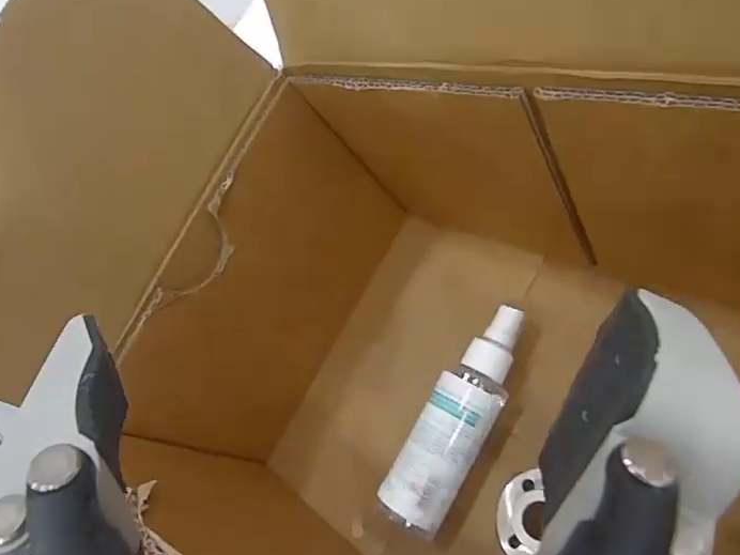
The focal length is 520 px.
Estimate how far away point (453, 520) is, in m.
0.295
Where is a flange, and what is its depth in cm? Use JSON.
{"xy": [520, 506], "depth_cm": 26.5}
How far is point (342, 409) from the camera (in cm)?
36.2
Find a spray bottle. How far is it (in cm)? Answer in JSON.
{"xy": [447, 437], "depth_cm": 28.1}
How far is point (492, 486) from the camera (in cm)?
29.0
